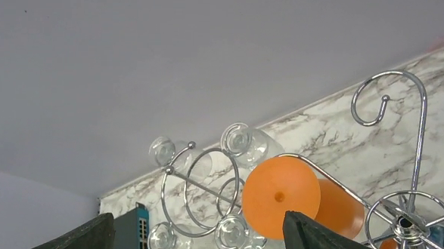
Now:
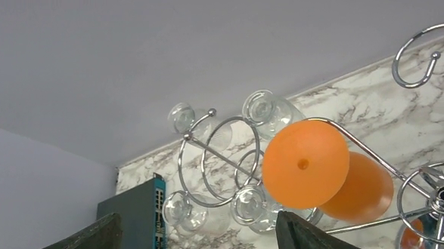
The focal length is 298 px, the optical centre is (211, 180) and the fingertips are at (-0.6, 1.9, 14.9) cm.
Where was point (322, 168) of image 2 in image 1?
[297, 200]
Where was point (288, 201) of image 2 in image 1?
[267, 232]
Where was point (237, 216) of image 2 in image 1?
[221, 244]
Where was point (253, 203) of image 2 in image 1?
[235, 231]
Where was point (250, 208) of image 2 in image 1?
[233, 236]
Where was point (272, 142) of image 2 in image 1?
[250, 176]
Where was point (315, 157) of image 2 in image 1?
[290, 190]
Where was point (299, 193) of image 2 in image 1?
[277, 224]
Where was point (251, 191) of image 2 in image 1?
[233, 220]
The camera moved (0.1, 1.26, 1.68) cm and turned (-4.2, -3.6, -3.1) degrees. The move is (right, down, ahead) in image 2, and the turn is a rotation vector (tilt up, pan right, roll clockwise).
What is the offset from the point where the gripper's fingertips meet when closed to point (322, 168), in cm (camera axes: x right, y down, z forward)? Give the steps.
Match in image 1: (297, 200)
Lens distortion: small
Without the rotation = (297, 200) rotated by (4.2, 3.6, 3.1) degrees = (317, 184)
Shift in y = 184 − 168 = 16 px
Pixels from centre = 184 − 180 = 4 px
Depth = (focal length × move down − pixels from centre × move ahead) ÷ shift = (298 × 1.26 − 4 × 1.68) ÷ 16 = (375.48 − 6.72) ÷ 16 = 368.76 ÷ 16 = 23.0 cm
Right of the camera = (x − centre x) × depth ÷ focal length = (322 − 211) × 23.0 ÷ 298 = 8.6 cm
Down from the camera = (y − centre y) × depth ÷ focal length = (168 − 180) × 23.0 ÷ 298 = -0.9 cm
Offset = (right, down, depth) − fingertips = (8.6, -0.9, 23.0) − (-0.6, 1.9, 14.9) = (9.2, -2.8, 8.1) cm
Is that point where the fingertips would close? no
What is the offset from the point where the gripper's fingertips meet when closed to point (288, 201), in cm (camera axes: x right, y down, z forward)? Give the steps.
Match in image 1: (267, 232)
Lens distortion: small
Without the rotation = (267, 232) rotated by (4.2, 3.6, 3.1) degrees = (284, 214)
Shift in y = 214 − 201 = 13 px
Pixels from centre = 214 − 180 = 34 px
Depth = (focal length × move down − pixels from centre × move ahead) ÷ shift = (298 × 1.26 − 34 × 1.68) ÷ 13 = (375.48 − 57.12) ÷ 13 = 318.36 ÷ 13 = 24.5 cm
Right of the camera = (x − centre x) × depth ÷ focal length = (288 − 211) × 24.5 ÷ 298 = 6.3 cm
Down from the camera = (y − centre y) × depth ÷ focal length = (201 − 180) × 24.5 ÷ 298 = 1.7 cm
Offset = (right, down, depth) − fingertips = (6.3, 1.7, 24.5) − (-0.6, 1.9, 14.9) = (6.9, -0.2, 9.6) cm
Is that point where the fingertips would close? no
